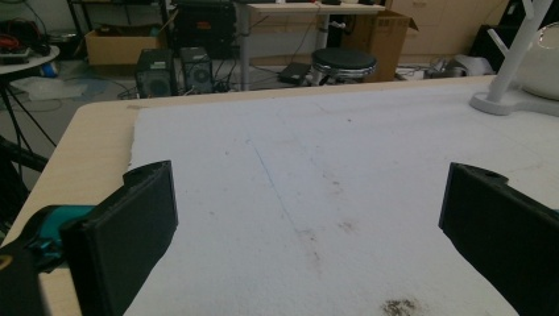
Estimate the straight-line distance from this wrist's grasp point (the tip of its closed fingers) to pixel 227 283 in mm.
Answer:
117

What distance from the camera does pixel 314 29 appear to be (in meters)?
2.39

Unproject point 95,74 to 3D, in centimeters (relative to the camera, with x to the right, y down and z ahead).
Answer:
(-146.5, -66.7, 226.0)

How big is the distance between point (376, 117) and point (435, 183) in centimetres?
14.7

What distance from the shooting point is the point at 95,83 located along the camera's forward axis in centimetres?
210.0

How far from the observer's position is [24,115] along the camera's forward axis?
1684 mm

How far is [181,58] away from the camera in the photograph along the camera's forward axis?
64.29 inches

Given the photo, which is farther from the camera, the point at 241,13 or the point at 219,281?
the point at 241,13

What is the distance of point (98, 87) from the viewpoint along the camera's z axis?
204.7 cm

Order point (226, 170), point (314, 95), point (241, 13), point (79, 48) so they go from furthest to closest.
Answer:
point (79, 48), point (241, 13), point (314, 95), point (226, 170)

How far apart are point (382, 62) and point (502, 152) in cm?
212.6

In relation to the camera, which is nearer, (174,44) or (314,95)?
(314,95)

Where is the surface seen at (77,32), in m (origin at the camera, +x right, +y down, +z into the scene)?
(-1.754, -1.092, 2.456)

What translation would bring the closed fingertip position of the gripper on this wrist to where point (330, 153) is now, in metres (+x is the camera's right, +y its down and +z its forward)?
(0.048, -0.013, 0.214)

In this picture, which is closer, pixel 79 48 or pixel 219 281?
pixel 219 281

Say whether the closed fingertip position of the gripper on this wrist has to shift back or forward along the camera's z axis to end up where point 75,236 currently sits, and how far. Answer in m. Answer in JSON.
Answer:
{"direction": "back", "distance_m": 0.059}

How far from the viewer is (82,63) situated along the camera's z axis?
2.42 m

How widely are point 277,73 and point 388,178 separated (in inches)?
89.84

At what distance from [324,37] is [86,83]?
5.809ft

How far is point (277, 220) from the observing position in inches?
9.38

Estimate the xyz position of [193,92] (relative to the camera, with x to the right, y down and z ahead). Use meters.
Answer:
(-0.505, -0.382, 1.669)

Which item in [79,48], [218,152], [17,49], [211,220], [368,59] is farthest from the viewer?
[79,48]

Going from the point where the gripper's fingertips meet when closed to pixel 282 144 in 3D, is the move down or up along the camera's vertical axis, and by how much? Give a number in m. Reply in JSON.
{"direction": "up", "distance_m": 0.024}

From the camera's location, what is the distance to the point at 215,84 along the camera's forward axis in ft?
6.70

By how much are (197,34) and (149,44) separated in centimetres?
42.1

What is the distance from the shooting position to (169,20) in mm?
2404
